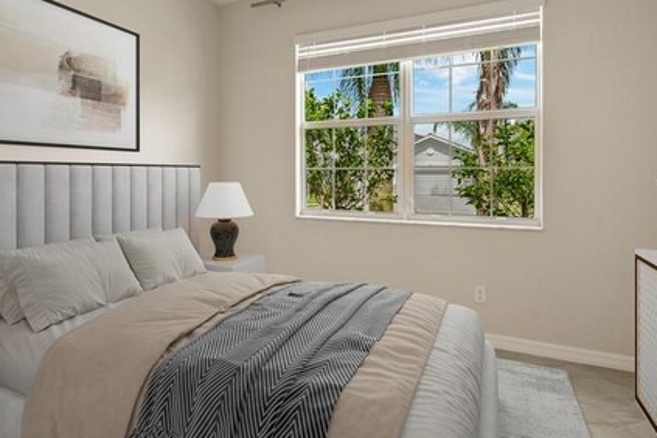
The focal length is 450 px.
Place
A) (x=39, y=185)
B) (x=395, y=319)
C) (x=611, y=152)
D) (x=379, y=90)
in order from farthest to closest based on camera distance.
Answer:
(x=379, y=90), (x=611, y=152), (x=39, y=185), (x=395, y=319)

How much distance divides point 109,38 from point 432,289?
2.90 metres

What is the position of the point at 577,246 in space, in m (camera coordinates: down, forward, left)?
(0.17, 3.11, -1.63)

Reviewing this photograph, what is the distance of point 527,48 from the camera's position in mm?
3203

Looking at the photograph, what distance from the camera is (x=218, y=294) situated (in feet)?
7.25

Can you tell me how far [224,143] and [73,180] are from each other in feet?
5.54

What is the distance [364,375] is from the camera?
4.83ft

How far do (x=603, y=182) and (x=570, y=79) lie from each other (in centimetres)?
70

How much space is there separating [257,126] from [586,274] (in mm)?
2753

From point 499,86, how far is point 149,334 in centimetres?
287

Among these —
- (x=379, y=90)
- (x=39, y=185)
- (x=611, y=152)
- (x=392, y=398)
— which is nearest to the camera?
(x=392, y=398)

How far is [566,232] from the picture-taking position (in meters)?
3.13

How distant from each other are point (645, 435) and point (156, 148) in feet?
11.1

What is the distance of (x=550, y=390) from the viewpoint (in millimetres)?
2721

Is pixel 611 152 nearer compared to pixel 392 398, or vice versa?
pixel 392 398

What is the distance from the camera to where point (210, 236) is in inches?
145

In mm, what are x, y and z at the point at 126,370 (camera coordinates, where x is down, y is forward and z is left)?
(525, 1563, 708)

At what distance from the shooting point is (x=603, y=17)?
115 inches

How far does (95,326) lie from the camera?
1798mm

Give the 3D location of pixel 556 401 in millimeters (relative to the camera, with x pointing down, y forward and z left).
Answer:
(980, 2601, -1226)

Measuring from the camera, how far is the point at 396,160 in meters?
3.64
